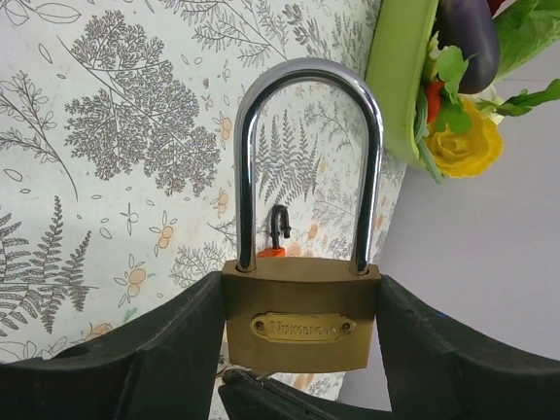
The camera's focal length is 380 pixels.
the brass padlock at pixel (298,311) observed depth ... 13.9 centimetres.
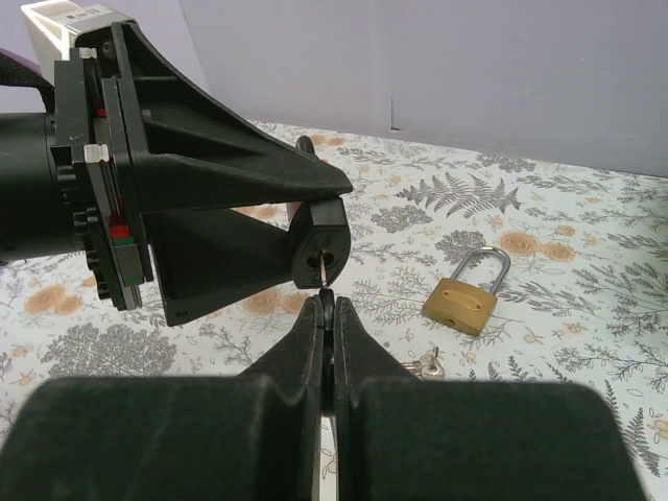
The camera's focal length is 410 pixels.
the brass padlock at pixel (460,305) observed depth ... 38.1 centimetres.
